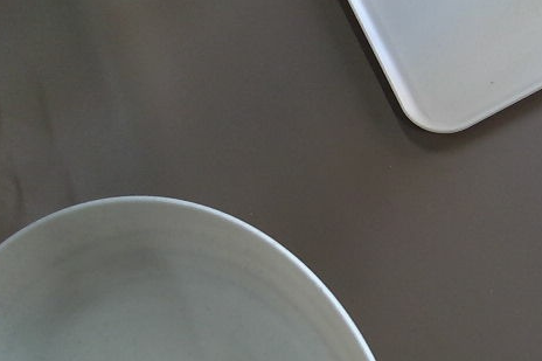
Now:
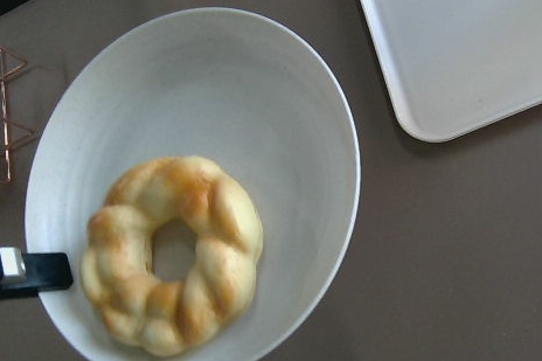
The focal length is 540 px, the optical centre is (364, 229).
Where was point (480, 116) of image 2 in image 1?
[494, 99]
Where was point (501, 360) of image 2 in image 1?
out of view
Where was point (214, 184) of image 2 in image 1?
moved
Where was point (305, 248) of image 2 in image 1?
moved
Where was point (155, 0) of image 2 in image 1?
[96, 7]
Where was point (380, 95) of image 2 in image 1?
[377, 87]
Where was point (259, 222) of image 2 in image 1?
moved
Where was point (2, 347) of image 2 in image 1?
out of view
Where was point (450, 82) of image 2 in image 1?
[455, 65]
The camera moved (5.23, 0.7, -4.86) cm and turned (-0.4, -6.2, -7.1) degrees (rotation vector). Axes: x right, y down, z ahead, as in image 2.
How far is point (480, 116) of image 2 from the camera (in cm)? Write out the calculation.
Same point in image 1: (494, 99)
Lens distortion: small
Corrected for the turn = (494, 99) rotated by (0.4, 6.2, 7.1) degrees = (574, 112)
Shift in x = 574 - 480 = 94 px
Pixels from centre = 574 - 364 = 210 px
Depth = (focal length · move right - pixels from centre · move ahead) / shift = (540 · 5.23 - 210 · (-4.86)) / 94 = (2824.2 - (-1020.6)) / 94 = 3844.8 / 94 = 40.9 cm
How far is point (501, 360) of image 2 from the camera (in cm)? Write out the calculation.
Same point in image 1: out of view, so can't triangulate
Depth by eye ≈ 37.5 cm
